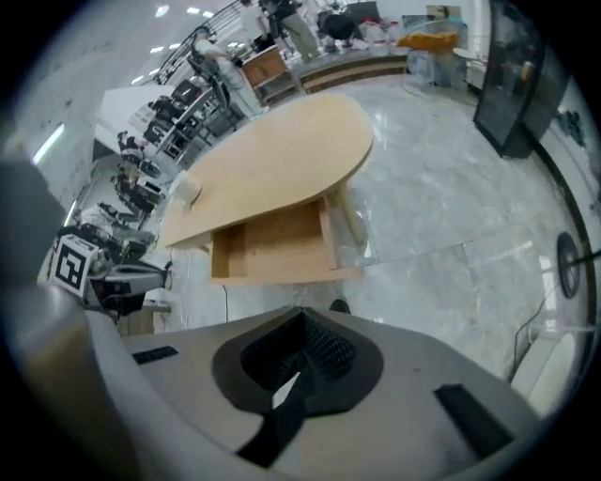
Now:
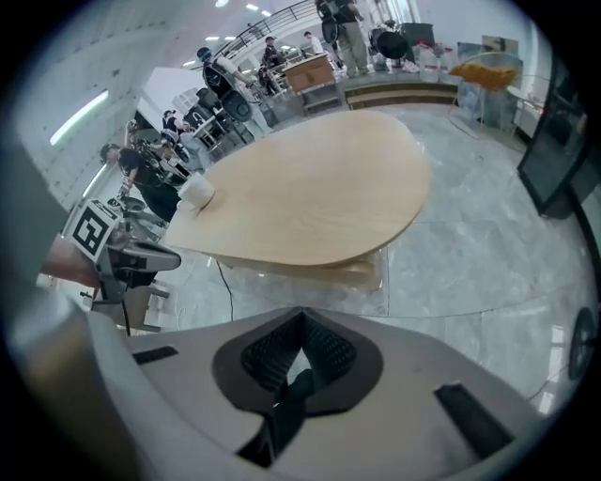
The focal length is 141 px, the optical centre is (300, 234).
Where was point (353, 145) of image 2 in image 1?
[315, 120]
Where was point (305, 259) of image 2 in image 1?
[298, 198]
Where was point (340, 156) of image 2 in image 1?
[307, 129]
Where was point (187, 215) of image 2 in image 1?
[179, 212]
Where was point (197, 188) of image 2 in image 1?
[187, 183]
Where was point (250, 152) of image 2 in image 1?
[226, 146]
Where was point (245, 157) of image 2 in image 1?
[222, 151]
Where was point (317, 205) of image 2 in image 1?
[297, 164]
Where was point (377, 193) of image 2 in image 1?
[338, 146]
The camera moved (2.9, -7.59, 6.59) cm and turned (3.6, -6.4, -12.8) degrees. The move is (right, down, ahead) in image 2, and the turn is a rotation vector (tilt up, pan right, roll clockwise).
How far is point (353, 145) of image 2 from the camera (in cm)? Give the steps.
Match in image 1: (315, 120)
Lens distortion: too large to triangulate
Estimated depth ≈ 24.9 cm
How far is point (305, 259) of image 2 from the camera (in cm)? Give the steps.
Match in image 1: (298, 198)
Lens distortion: small
With the camera's turn undone = (298, 198) rotated by (-3.6, 6.4, 12.8) degrees = (321, 209)
Shift in y = 209 - 259 = -50 px
Pixels from centre = 209 - 234 = -25 px
Depth = (focal length × move down - pixels from centre × move ahead) / shift = (141 × (-7.59) - (-25) × 6.59) / (-50) = (-1070.19 - (-164.75)) / (-50) = -905.44 / (-50) = 18.1 cm
